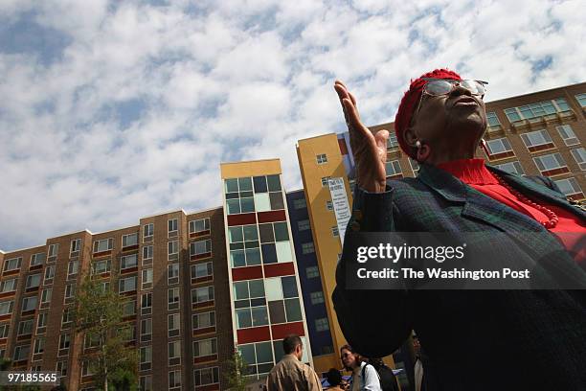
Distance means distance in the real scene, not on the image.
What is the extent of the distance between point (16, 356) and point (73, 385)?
739cm

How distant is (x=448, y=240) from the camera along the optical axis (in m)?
1.29

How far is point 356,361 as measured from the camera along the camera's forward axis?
505cm

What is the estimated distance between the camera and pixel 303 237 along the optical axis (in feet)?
124

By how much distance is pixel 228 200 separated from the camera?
1280 inches

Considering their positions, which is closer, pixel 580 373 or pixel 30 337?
pixel 580 373

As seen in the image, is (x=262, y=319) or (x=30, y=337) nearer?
(x=262, y=319)

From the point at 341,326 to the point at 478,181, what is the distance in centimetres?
89

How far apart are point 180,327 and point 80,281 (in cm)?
1151

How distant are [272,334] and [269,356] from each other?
1.43 metres

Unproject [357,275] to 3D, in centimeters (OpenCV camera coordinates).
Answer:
(20, 25, 122)

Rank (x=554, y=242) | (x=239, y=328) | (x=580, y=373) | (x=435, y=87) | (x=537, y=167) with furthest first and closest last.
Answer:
1. (x=537, y=167)
2. (x=239, y=328)
3. (x=435, y=87)
4. (x=554, y=242)
5. (x=580, y=373)

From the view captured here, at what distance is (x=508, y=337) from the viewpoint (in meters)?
1.09

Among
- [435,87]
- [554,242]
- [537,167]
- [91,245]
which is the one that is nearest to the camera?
[554,242]

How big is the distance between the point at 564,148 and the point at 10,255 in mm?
53659

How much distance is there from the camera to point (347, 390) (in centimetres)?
598

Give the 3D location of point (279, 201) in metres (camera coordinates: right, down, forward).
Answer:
(-1.17, 0.53, 32.94)

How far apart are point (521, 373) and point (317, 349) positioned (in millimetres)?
32792

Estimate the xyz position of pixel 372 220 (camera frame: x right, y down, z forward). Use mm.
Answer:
(252, 80, 1228)

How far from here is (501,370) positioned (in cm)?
106

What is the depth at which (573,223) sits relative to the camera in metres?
1.46

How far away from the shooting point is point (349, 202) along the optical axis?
34781 millimetres

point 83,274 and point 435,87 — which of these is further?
point 83,274
